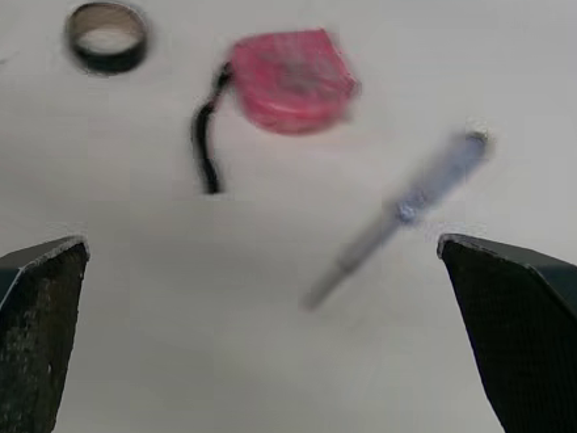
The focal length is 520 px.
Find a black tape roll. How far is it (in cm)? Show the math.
Location: (99, 15)
Opposite edges: (67, 38), (147, 38)
Size in pixels = 147 - 67 = 80 px
Physical size ≈ 3.9 cm
Distance = focal length × physical size / size in pixels = 520 × 3.9 / 80 = 25.4 cm
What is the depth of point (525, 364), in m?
0.075
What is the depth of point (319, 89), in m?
0.246
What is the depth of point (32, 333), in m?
0.074
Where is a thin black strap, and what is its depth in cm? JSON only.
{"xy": [211, 185], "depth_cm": 22.3}
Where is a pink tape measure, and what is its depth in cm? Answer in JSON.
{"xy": [294, 80], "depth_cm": 24.7}
